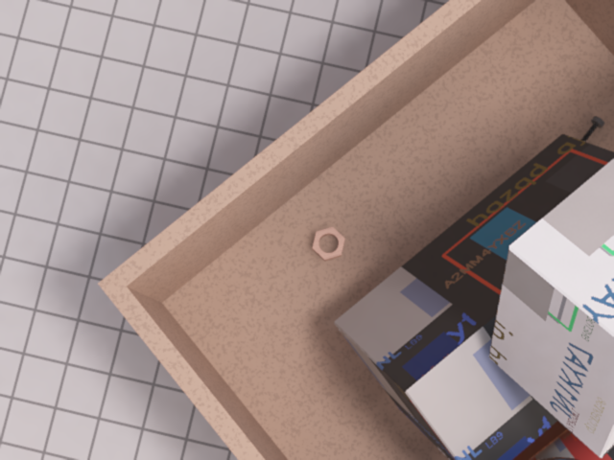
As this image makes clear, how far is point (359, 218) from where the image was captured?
632 mm

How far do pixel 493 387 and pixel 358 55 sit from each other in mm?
223

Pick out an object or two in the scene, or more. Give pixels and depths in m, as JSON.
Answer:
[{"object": "nut", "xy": [328, 233], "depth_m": 0.623}]

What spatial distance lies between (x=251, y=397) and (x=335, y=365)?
48mm

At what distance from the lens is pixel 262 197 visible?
22.27 inches

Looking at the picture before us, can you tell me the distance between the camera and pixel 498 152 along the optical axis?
25.03 inches

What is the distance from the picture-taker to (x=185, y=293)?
628 millimetres

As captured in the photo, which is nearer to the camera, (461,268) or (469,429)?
(469,429)

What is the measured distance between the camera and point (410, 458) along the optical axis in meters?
0.615

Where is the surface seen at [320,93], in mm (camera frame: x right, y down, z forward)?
(8, -77, 644)

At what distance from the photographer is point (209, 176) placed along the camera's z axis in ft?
2.097

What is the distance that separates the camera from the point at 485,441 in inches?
20.44

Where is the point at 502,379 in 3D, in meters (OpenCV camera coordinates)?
(0.087, 0.067, 0.513)

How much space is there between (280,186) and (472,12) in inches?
4.98

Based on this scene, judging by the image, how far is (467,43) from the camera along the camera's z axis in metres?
0.607

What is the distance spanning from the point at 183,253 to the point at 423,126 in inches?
6.71

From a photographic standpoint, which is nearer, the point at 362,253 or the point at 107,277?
the point at 107,277
